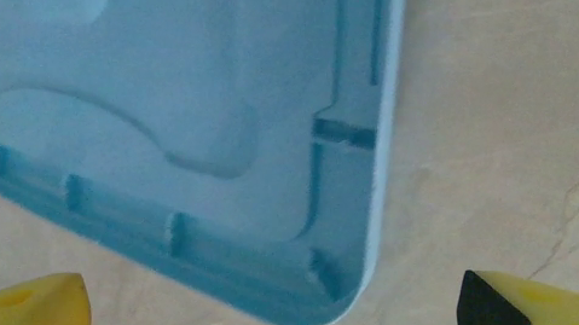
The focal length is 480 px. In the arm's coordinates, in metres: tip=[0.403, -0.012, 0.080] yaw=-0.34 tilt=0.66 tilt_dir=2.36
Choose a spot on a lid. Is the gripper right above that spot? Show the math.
Lid: pixel (146, 19)
Spot straight below the gripper: (382, 208)
Gap right in the image: about -0.099 m
Gap up in the image: about 0.055 m
Image right, in the arm's axes = (cos(yaw), sin(yaw)) = (cos(-0.34), sin(-0.34)) = (0.943, -0.333)
Image up, in the arm's axes = (-sin(yaw), cos(yaw)) = (0.333, 0.943)
Move = gap right * image right + gap up * image up = -0.099 * (0.943, -0.333) + 0.055 * (0.333, 0.943) = (-0.075, 0.085) m
Target = tip + move = (0.403, -0.012) + (-0.075, 0.085) = (0.328, 0.073) m
Length of the move = sqrt((-0.075)^2 + 0.085^2) = 0.113 m
Lined up (within 0.02 m)? 0.113 >= 0.02, so no
